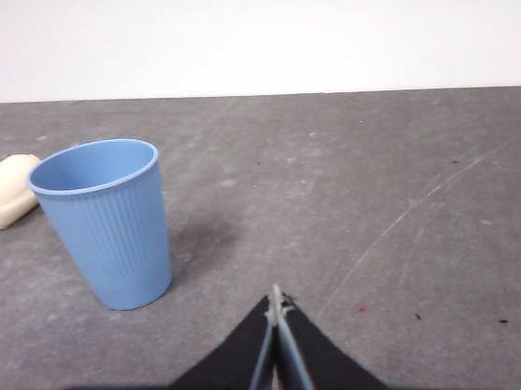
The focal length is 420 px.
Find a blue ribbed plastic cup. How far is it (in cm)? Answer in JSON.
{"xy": [104, 221], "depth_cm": 26.9}
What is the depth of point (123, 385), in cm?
26.0
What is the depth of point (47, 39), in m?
0.749
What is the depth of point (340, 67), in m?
0.686
